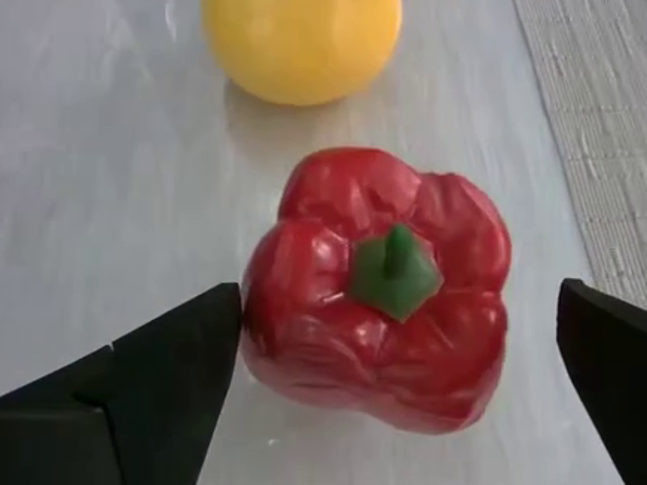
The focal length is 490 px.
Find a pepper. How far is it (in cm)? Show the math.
Position in the image: (377, 319)
Endpoints: (253, 253), (506, 320)
Apparent size = √((506 − 253)² + (320 − 253)²) = 262 px
Actual size ≈ 5.7 cm
Distance from the camera = focal length × actual size / apparent size = 490 × 5.7 / 262 = 10.7 cm
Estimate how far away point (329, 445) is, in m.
0.162
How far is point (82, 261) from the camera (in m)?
0.176
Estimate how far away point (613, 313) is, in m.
0.087
